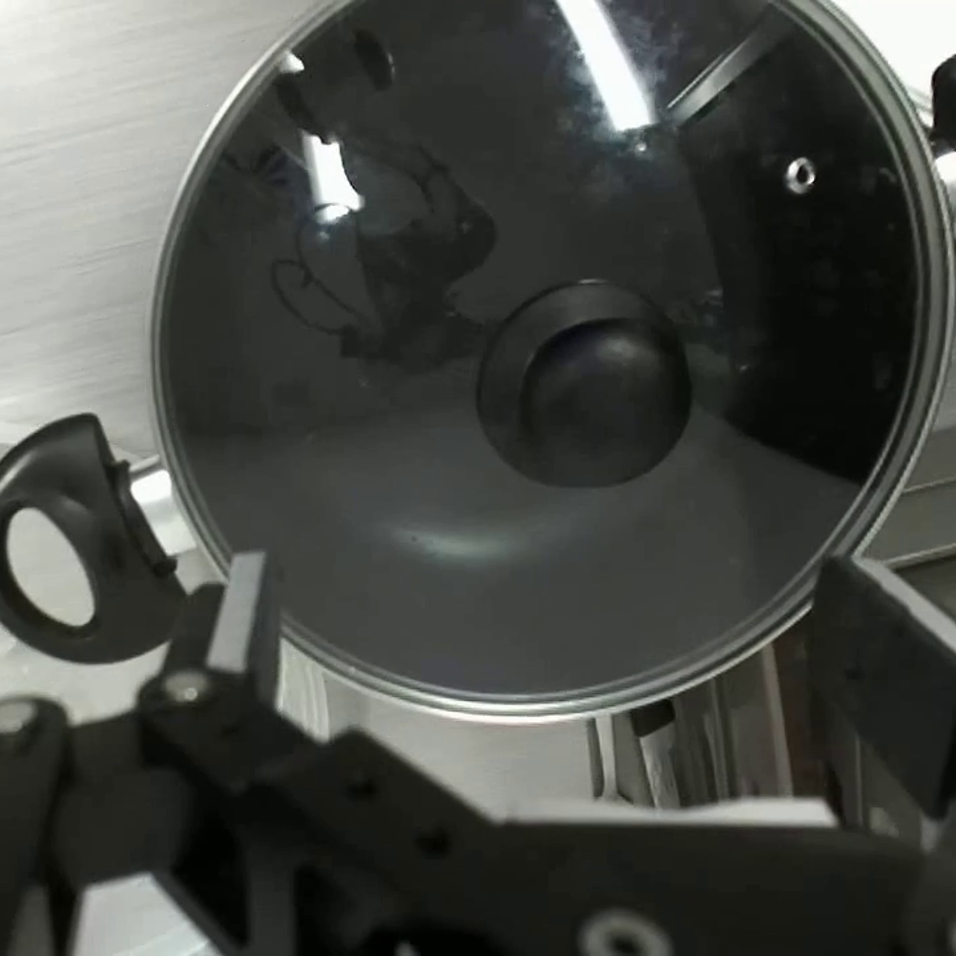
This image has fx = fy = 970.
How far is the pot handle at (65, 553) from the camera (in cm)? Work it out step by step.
Physical size ≈ 7.6 cm
Edge pixels: (15, 447), (117, 661)
Size in the image = √((117 - 15)² + (661 - 447)²) = 237 px
Depth = focal length · physical size / size in the image = 970 · 7.6 / 237 = 31.1 cm
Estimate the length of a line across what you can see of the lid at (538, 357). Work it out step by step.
Physical size ≈ 23.9 cm
Edge pixels: (157, 357), (940, 357)
Size in the image = 940 - 157 = 783 px
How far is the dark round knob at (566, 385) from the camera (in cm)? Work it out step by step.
Physical size ≈ 5.6 cm
Edge pixels: (479, 385), (689, 385)
Size in the image = 689 - 479 = 210 px
Depth = focal length · physical size / size in the image = 970 · 5.6 / 210 = 25.9 cm
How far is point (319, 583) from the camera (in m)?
0.325
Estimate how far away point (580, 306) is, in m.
0.264
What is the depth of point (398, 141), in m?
0.274
